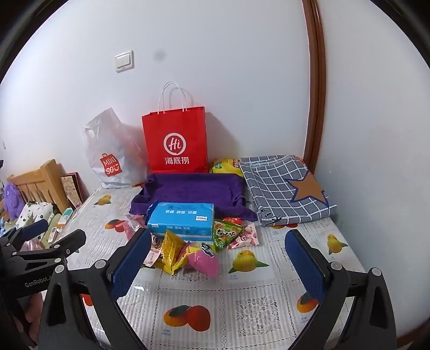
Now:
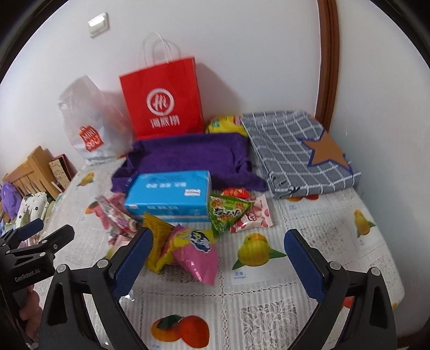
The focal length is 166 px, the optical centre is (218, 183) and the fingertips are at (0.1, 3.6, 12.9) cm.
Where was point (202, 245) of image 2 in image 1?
[209, 252]
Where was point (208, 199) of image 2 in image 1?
[212, 223]
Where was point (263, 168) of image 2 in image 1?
[254, 203]
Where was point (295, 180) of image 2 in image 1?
[278, 212]
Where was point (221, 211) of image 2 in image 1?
[221, 232]
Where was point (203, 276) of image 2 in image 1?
[209, 274]
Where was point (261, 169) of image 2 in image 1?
[252, 204]
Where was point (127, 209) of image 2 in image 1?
[149, 227]
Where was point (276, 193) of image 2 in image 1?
[263, 222]
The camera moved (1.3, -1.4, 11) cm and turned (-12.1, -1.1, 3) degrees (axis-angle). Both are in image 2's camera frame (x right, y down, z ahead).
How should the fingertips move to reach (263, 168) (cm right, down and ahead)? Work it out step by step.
Match in image 1: (254, 203)
Lens distortion: small
With the camera's turn undone = (254, 203) rotated by (12.1, 1.1, -3) degrees = (257, 166)
Parallax in x = 257 − 263 = -6 px, too small to triangulate
Depth by eye ≈ 36.1 cm
Right of the camera ≈ 10.2 cm
Down from the camera ≈ -3.3 cm
From the fingertips = (right, down, depth) − fingertips = (10.2, -3.3, 36.1) − (0.1, 3.6, 12.9) = (10.1, -6.9, 23.2) cm
Between the fingers? no
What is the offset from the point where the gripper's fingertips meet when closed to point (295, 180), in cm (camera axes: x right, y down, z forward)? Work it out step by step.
Match in image 1: (278, 212)
Lens distortion: too large to triangulate
Depth by eye ≈ 31.1 cm
Right of the camera ≈ 15.6 cm
Down from the camera ≈ -0.5 cm
From the fingertips = (right, down, depth) − fingertips = (15.6, -0.5, 31.1) − (0.1, 3.6, 12.9) = (15.5, -4.1, 18.2) cm
Between the fingers? no
